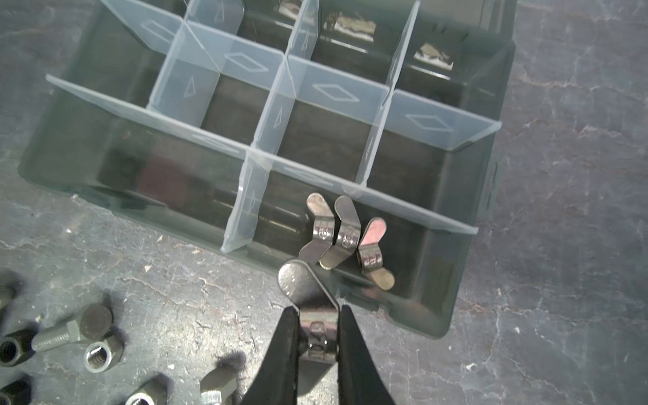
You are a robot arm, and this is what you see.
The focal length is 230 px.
Prompt: distance from camera to the spot at (586,373) (mm)? Number only.
Response: 178

Prompt: What's the range from the camera to the spot at (204,174) (mm)? Number only.
Response: 197

Prompt: Can you measure the spot at (239,193) to the spot at (204,174) (mm)? Number only.
Response: 78

